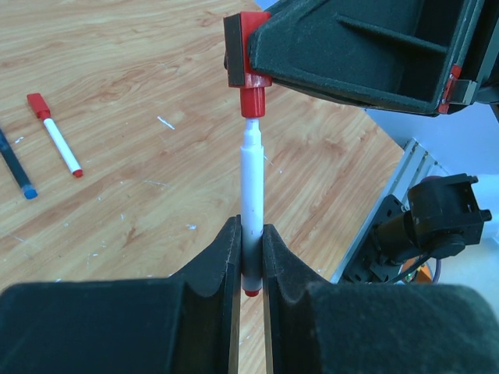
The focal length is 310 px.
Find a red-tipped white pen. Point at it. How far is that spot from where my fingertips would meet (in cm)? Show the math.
Where the fingertips would meet: at (252, 227), depth ~ 14.9 cm
Red-tipped white pen: at (39, 105), depth ~ 31.8 cm
Ahead = object depth - fingertip depth = 31.8 - 14.9 = 16.9 cm
Right of the fingertips ~ -22.6 cm
Down from the fingertips ~ -10.8 cm
Distance = sqrt(ahead**2 + right**2 + down**2) = sqrt(16.9**2 + (-22.6)**2 + (-10.8)**2) = 30.2 cm
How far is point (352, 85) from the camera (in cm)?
10.9
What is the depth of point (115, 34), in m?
0.423
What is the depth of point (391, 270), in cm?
43.3
